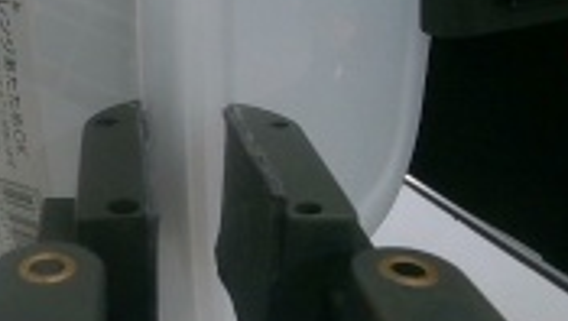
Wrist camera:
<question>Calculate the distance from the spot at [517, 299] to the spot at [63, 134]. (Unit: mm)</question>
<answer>501 mm.</answer>
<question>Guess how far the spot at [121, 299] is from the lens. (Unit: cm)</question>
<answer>8.5 cm.</answer>
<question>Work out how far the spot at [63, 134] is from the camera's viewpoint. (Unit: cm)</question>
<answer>16.4 cm.</answer>
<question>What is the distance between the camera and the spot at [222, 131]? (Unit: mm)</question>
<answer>133 mm.</answer>
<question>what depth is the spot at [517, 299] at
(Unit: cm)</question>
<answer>59.4 cm.</answer>
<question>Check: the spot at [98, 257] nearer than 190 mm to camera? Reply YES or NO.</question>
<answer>YES.</answer>
